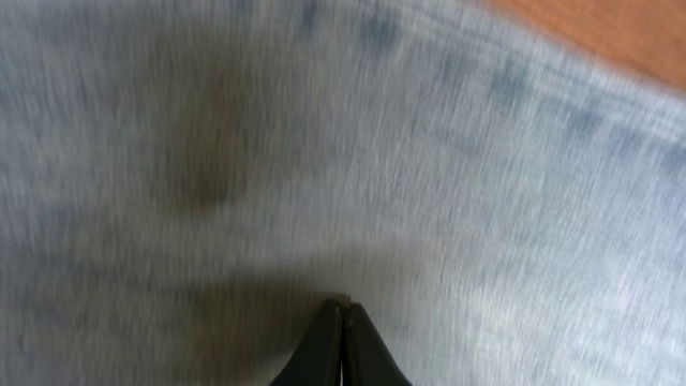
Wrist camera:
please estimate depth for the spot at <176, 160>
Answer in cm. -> 8.6 cm
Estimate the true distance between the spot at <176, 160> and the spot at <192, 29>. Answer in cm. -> 3.2 cm
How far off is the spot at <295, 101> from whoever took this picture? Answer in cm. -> 9.0 cm
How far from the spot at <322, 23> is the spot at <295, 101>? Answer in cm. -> 2.1 cm
